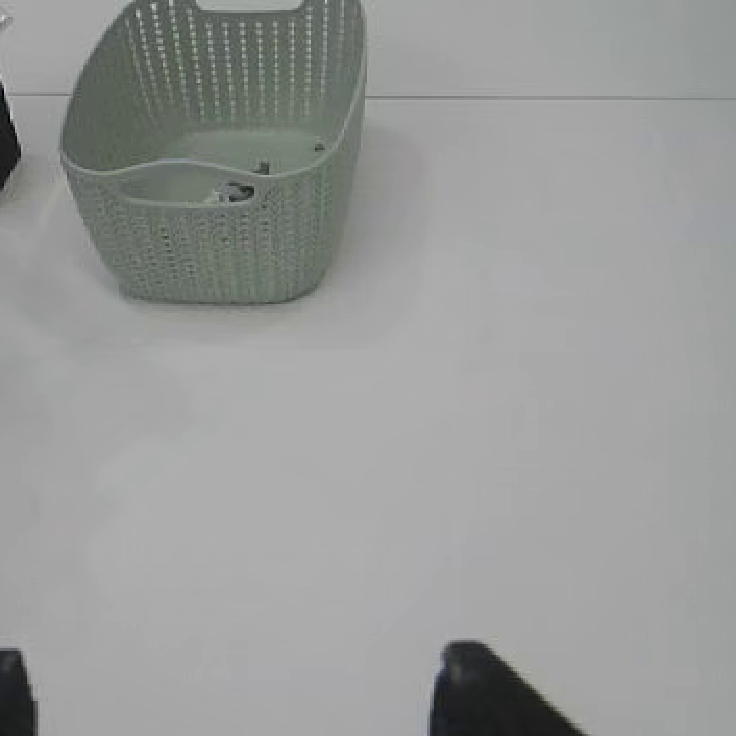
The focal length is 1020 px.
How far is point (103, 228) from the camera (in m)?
0.54
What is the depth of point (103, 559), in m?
0.47
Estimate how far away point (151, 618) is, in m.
0.45
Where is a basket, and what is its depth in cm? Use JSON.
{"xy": [211, 140], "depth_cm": 68.8}
